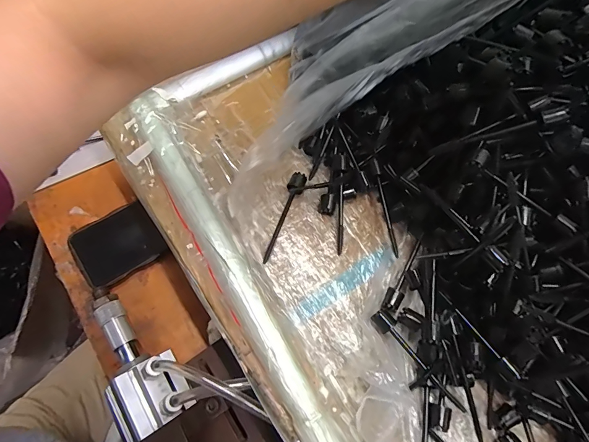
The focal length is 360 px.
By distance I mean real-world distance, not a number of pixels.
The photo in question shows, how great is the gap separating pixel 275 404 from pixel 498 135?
0.246m

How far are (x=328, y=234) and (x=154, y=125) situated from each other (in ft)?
0.600

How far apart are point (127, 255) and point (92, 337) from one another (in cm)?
9.4

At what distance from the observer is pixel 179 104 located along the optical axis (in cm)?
33.5

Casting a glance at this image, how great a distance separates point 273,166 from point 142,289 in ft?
0.724

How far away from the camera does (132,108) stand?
0.326 metres

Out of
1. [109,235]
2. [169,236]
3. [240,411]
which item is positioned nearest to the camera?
[169,236]

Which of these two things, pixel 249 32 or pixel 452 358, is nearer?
pixel 249 32

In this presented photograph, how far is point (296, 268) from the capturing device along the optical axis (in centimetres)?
29.7

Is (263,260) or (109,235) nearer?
(263,260)

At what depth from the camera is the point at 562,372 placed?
0.814ft

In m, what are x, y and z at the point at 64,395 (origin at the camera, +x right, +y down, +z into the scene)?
(-0.317, 0.241, 0.500)

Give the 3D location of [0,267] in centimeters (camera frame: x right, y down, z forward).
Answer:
(-70.4, 11.2, 86.3)

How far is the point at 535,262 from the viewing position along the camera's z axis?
0.268 metres

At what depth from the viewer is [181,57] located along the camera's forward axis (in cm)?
18.7

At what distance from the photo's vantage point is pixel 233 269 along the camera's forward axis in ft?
0.898

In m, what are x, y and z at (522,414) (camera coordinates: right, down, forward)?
(0.164, 0.139, 0.260)

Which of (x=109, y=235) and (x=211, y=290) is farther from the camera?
(x=109, y=235)

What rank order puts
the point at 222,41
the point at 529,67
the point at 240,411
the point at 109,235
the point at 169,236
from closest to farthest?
the point at 222,41
the point at 529,67
the point at 169,236
the point at 240,411
the point at 109,235

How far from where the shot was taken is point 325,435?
0.238 metres

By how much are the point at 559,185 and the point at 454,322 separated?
0.123 meters

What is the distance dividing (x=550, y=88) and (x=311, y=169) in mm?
189

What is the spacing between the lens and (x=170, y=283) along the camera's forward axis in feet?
1.372
